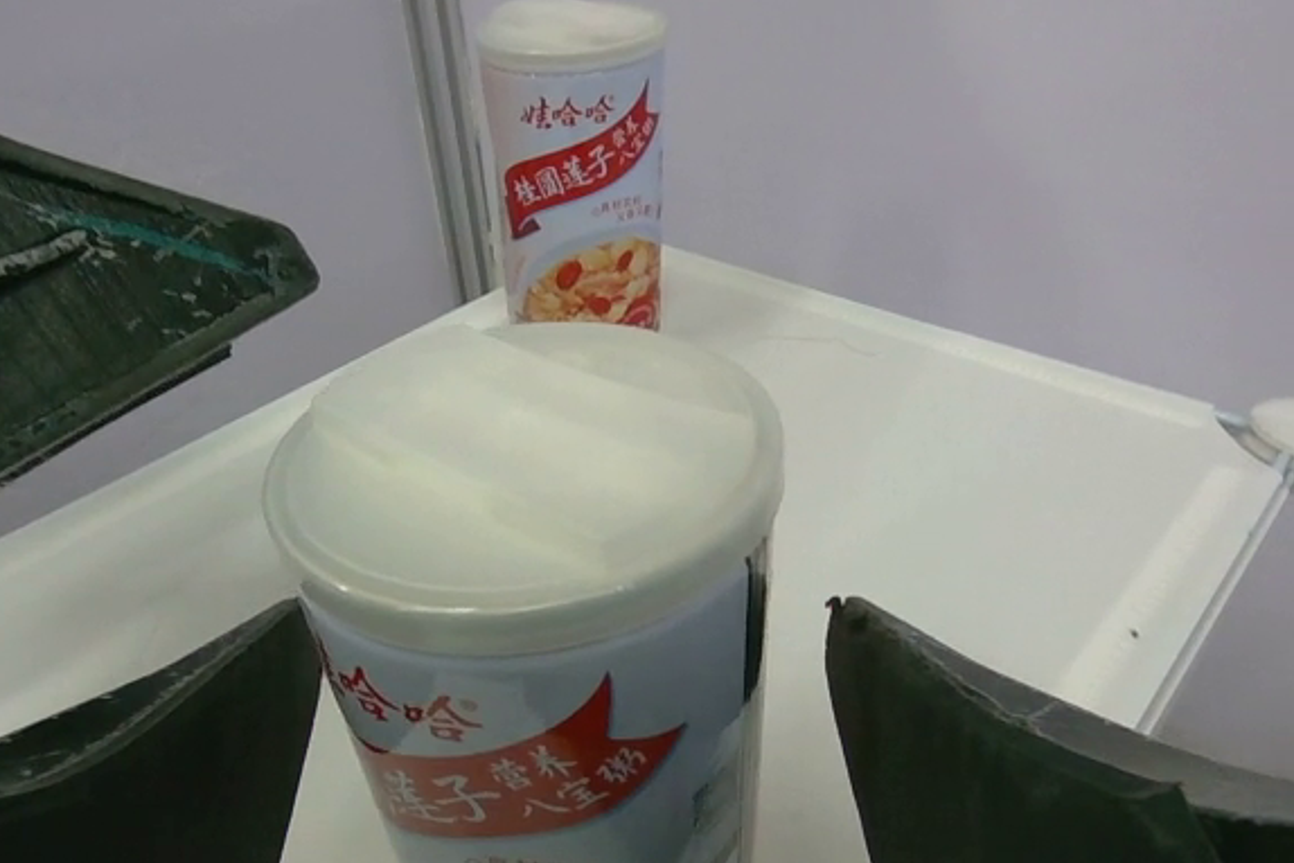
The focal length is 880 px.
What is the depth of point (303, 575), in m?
0.10
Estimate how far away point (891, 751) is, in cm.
11.8
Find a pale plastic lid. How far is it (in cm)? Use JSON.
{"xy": [519, 487], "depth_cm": 10.2}
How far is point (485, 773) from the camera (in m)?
0.11
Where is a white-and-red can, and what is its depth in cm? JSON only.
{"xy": [569, 64], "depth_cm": 28.3}
